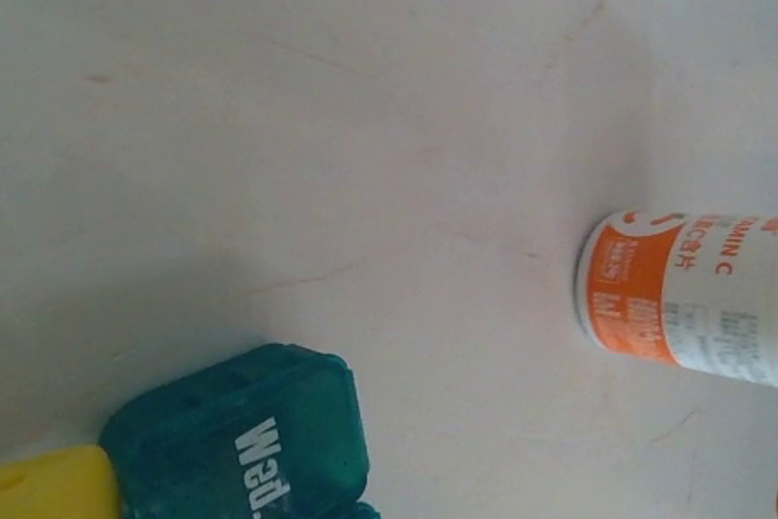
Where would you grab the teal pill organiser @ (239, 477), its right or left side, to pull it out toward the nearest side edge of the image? Left.
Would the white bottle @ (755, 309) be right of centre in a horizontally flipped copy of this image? No.
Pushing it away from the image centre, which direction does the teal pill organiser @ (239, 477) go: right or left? Left.
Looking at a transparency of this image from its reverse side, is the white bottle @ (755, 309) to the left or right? Left.
